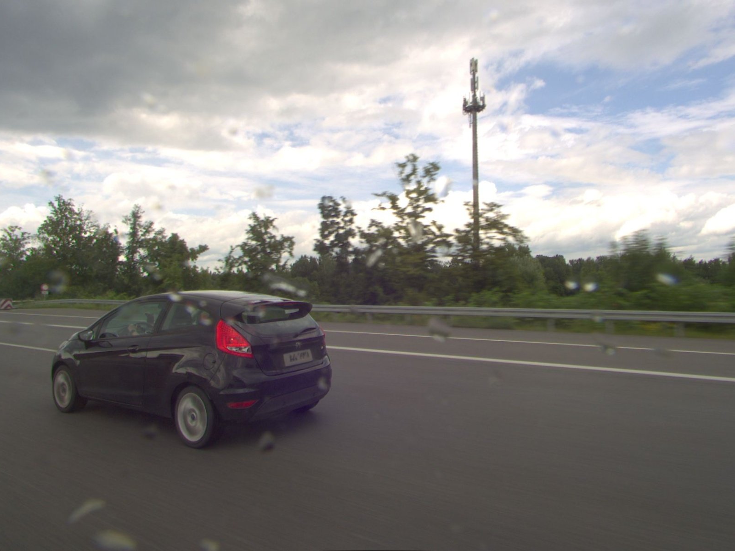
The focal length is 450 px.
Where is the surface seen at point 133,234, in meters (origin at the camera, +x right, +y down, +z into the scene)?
(-29.32, -4.96, 57.02)

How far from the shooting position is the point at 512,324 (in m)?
17.3

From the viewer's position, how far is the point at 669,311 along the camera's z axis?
16.8 m

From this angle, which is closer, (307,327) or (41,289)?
(307,327)

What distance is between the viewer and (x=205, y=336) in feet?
17.1

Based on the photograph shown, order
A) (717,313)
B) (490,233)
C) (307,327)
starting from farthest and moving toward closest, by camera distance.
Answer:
1. (490,233)
2. (717,313)
3. (307,327)

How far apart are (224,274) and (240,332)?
132ft

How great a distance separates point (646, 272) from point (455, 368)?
1466cm

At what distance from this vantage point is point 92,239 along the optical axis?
207 ft

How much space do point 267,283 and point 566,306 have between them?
81.0 ft

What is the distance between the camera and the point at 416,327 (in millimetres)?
18034

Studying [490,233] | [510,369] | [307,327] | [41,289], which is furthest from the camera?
[41,289]

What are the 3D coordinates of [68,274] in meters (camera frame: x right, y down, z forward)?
(-38.77, -0.07, 59.05)

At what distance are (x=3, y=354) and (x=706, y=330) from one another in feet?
71.8

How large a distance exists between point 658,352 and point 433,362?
5709 mm

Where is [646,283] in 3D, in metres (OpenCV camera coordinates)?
(11.72, 0.30, 18.81)

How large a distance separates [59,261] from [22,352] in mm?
58666

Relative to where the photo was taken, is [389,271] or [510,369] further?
[389,271]

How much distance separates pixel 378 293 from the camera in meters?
31.5

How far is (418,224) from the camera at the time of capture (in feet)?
92.8

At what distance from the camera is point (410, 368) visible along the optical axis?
857 cm

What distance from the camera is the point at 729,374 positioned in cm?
767

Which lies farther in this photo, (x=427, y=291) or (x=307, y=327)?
(x=427, y=291)
